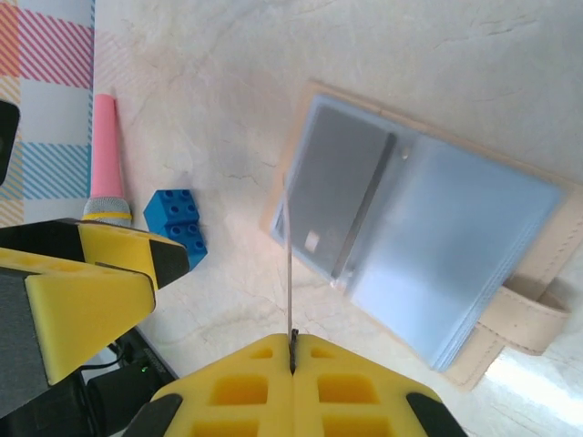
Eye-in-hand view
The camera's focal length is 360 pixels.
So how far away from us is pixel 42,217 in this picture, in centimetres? around 56.0 cm
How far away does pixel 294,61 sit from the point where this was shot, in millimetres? around 228 mm
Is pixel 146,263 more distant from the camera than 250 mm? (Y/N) N
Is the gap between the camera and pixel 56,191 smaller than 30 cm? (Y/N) N
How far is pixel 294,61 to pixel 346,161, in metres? around 0.082 m
